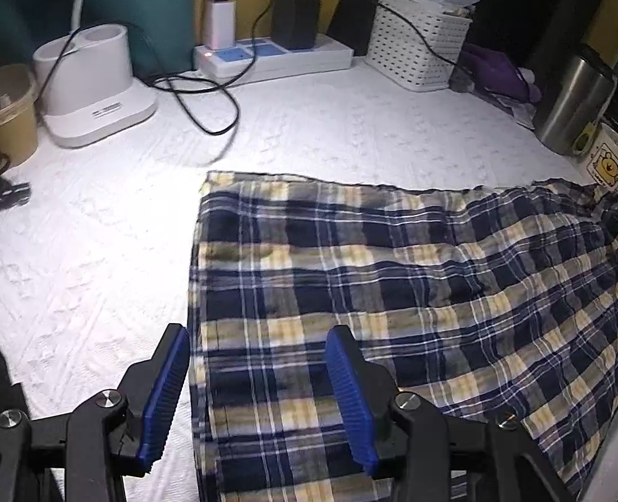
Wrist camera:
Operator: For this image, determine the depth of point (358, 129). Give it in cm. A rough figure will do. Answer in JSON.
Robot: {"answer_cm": 31}
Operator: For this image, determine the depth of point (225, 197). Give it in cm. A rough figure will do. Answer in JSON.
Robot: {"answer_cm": 20}
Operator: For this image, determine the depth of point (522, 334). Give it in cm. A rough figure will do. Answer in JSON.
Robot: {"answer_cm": 19}
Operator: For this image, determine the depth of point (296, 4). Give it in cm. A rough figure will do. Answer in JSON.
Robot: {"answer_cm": 30}
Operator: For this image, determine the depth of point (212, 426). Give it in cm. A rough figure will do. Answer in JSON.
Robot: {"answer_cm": 13}
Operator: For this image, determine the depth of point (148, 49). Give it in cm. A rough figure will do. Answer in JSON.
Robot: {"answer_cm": 27}
